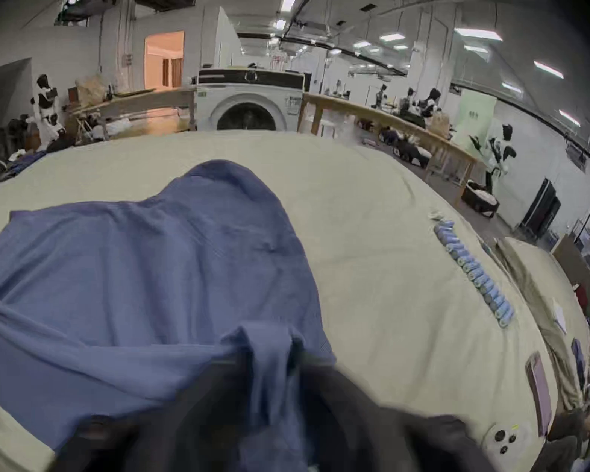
[request] Can you measure the point at (404,387) to the point at (337,219) in centimeters?
[reply] 26.0 cm
[request] What is the depth value of the point at (337,219) in centimeters?
[reply] 34.9 cm
[request] Say how much deeper the point at (387,172) sits than the point at (404,387). Report lengths in centimeters.
[reply] 47.2 cm
